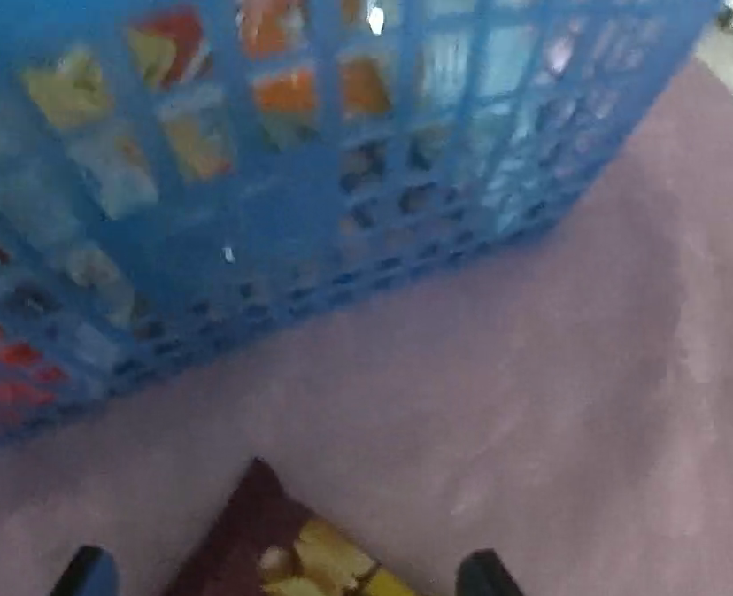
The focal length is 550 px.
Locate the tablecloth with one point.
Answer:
[682, 430]

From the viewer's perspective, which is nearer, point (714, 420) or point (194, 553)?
point (194, 553)

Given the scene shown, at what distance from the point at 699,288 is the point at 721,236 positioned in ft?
0.100

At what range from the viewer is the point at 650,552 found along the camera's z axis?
0.125m

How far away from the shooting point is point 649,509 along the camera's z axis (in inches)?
5.14

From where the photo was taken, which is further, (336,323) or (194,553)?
(336,323)

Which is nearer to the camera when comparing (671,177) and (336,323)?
(336,323)

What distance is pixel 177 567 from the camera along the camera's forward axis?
118mm

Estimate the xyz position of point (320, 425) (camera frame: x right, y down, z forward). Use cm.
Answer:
(-1.2, 3.3, 13.8)

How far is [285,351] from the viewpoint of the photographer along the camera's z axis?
14.8cm

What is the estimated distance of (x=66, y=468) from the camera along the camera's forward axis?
0.129 m

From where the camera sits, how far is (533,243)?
0.168 meters

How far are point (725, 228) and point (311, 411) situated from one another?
171 mm

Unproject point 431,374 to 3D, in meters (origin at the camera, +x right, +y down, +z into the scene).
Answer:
(0.018, 0.020, 0.146)

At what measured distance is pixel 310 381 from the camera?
14.4cm

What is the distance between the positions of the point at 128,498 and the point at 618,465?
0.136 m

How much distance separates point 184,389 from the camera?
0.142 m

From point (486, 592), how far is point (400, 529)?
0.139 feet
